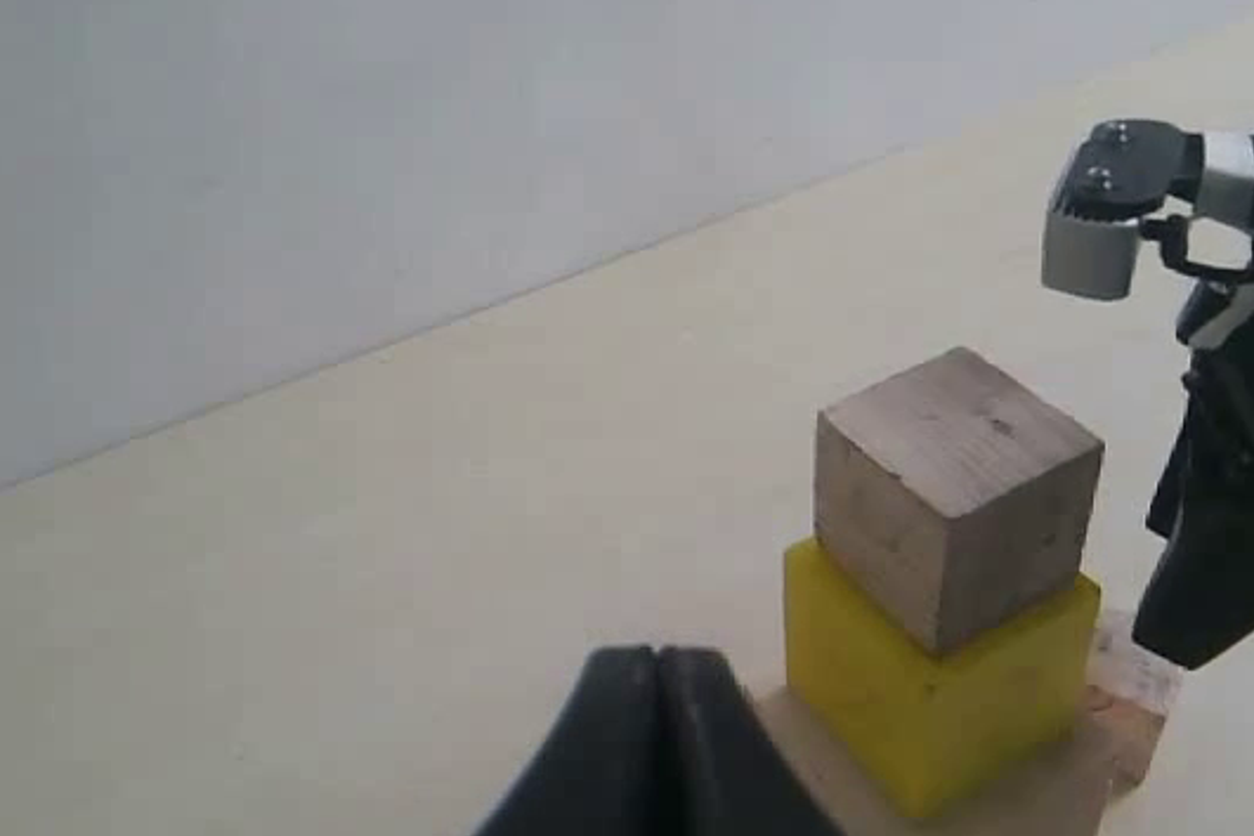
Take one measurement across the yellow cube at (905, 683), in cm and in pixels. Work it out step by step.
Actual size ≈ 8.5 cm
Opposite edges: (786, 667), (1081, 709)
Size in the image = sqrt((1081 - 786)^2 + (709 - 667)^2) = 298 px
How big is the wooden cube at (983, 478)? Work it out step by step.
Actual size ≈ 7.3 cm
Opposite edges: (833, 559), (1079, 428)
Size in the image = sqrt((1079 - 833)^2 + (559 - 428)^2) = 279 px
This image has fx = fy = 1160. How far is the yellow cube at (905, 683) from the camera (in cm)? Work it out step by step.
Distance from the camera = focal length * actual size / size in the image = 1160 * 8.5 / 298 = 33.1 cm
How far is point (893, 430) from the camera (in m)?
0.289
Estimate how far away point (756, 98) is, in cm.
73.0
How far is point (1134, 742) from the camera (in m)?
0.409
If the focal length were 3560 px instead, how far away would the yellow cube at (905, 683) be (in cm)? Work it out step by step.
Distance from the camera = focal length * actual size / size in the image = 3560 * 8.5 / 298 = 101.5 cm
